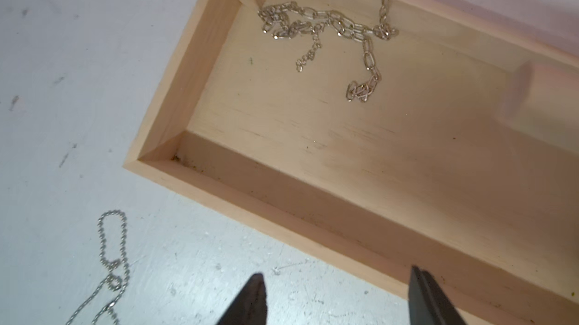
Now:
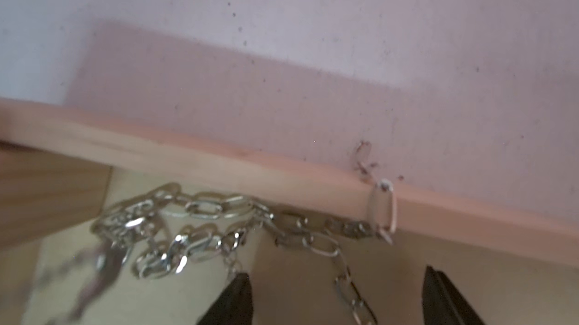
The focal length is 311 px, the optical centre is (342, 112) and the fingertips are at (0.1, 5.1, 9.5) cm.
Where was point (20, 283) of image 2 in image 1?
[225, 27]
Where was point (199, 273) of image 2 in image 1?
[299, 41]
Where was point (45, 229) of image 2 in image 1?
[239, 5]
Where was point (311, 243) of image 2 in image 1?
[354, 35]
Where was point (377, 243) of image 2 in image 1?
[385, 41]
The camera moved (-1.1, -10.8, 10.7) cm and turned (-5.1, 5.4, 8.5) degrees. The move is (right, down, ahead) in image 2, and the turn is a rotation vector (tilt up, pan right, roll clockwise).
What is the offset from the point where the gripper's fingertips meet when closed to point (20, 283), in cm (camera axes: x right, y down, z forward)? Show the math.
Match in image 1: (225, 27)
Lens distortion: small, but non-square pixels can throw off triangulation
Depth ≈ 9.6 cm
Right of the camera ≈ -10.0 cm
Down from the camera ≈ 4.9 cm
Offset = (right, down, depth) - fingertips = (-10.0, 4.9, 9.6) - (0.1, 5.1, 9.5) = (-10.1, -0.2, 0.1) cm
Is that point where the fingertips would close? no
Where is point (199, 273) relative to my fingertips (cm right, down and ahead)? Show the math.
Match in image 1: (299, 41)
Lens distortion: small, but non-square pixels can throw off triangulation
Depth ≈ 10.1 cm
Right of the camera ≈ -4.7 cm
Down from the camera ≈ 4.9 cm
Offset = (right, down, depth) - fingertips = (-4.7, 4.9, 10.1) - (0.1, 5.1, 9.5) = (-4.8, -0.2, 0.6) cm
Is that point where the fingertips would close? maybe
